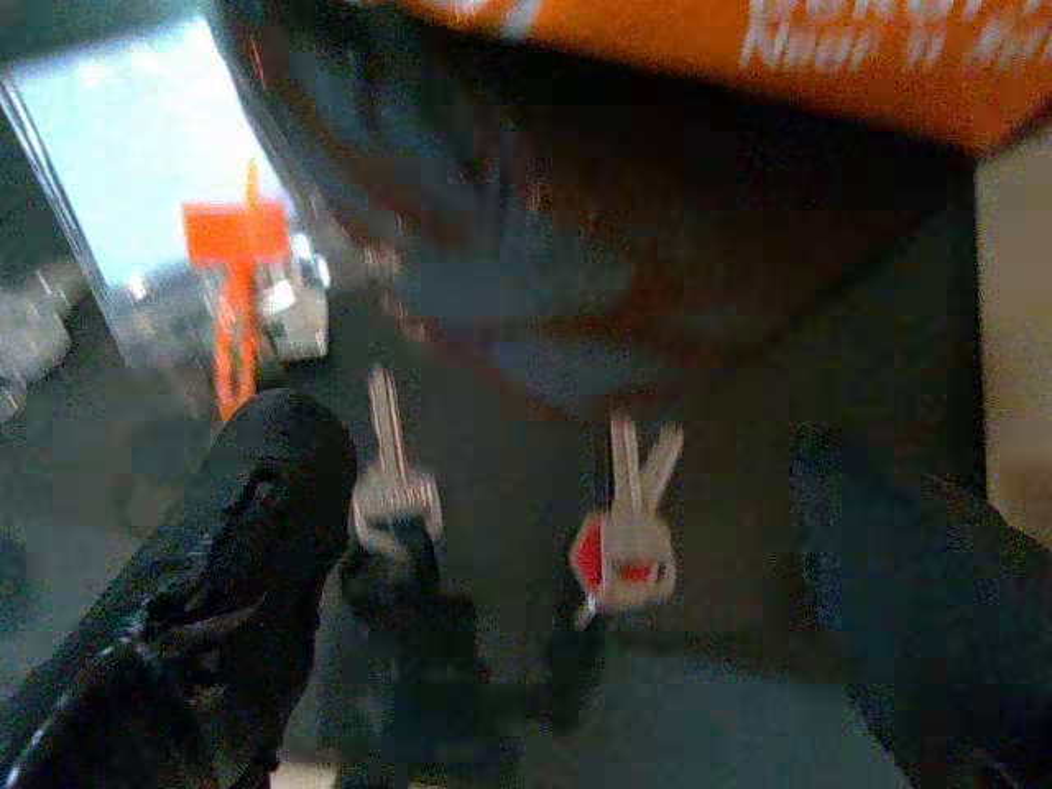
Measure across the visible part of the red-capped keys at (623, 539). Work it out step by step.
Actual size ≈ 5.2 cm
Edge pixels: (620, 611), (630, 417)
Size in pixels = √((630 - 620)² + (611 - 417)²) = 194 px
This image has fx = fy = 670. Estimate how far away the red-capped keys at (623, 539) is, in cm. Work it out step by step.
Depth = focal length × actual size / size in pixels = 670 × 5.2 / 194 = 18.0 cm
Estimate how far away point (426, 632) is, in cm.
16.4
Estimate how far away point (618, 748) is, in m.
0.16
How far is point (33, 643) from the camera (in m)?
0.15
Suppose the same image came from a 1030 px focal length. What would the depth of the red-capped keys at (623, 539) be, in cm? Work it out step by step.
Depth = focal length × actual size / size in pixels = 1030 × 5.2 / 194 = 27.6 cm
